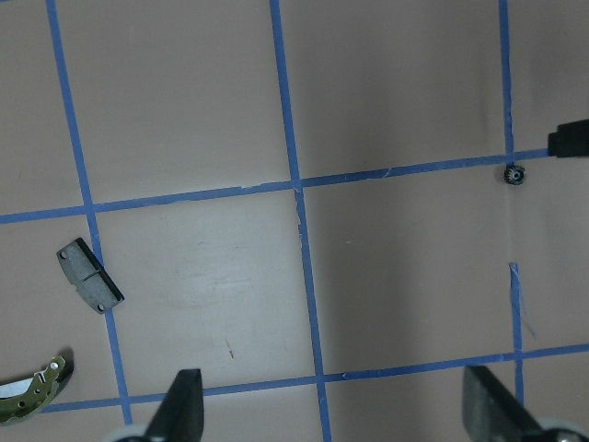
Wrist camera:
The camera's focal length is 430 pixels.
Find the depth of the point at (x=170, y=381). I need it in m.
0.521 metres.
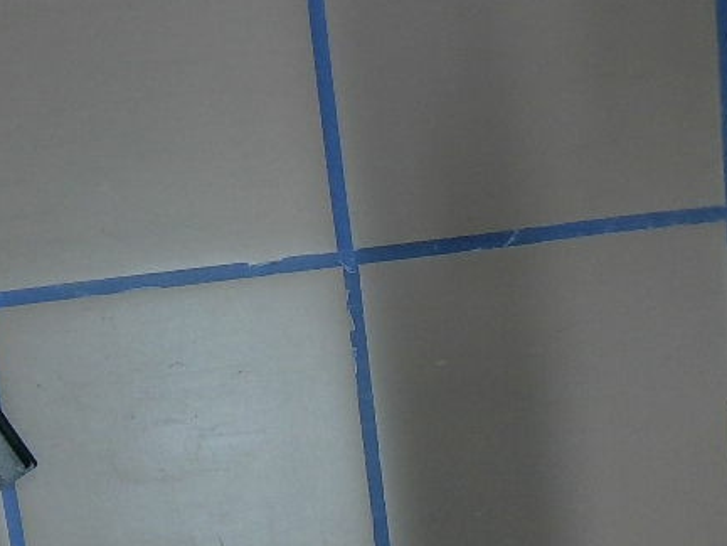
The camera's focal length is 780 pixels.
Find the depth of the point at (x=179, y=187). I need it in m.
0.489 metres.
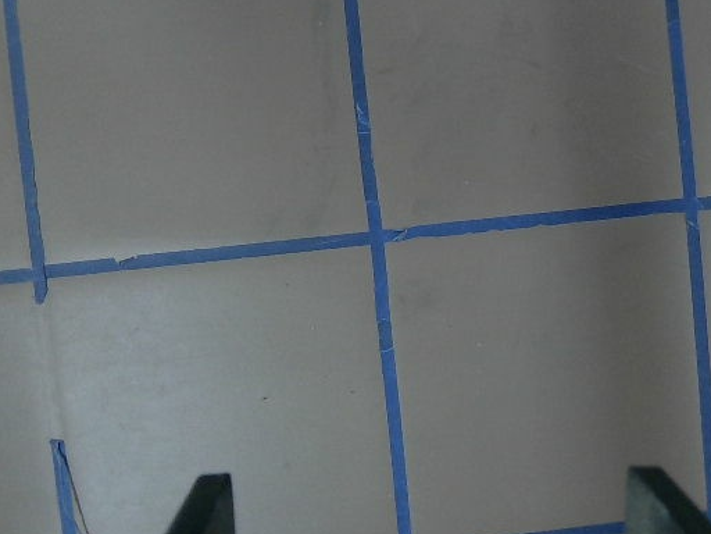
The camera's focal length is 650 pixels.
Find the depth of the point at (x=708, y=337). I need it in m.
0.484 metres.
